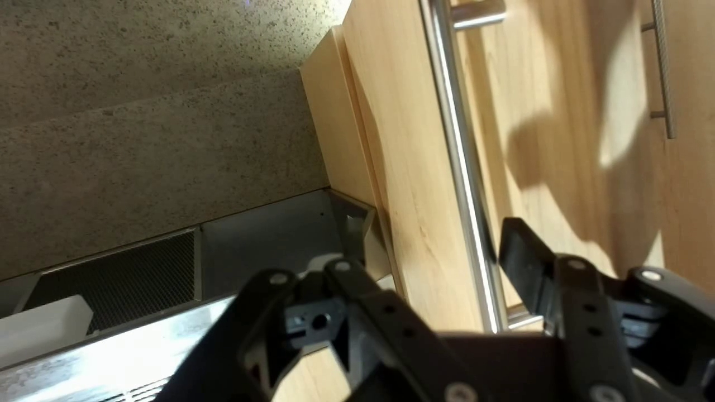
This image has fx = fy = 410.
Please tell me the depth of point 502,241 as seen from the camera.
6.6 inches
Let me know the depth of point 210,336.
3.7 inches
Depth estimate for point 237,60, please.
28.5 inches
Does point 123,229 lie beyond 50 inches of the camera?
nope
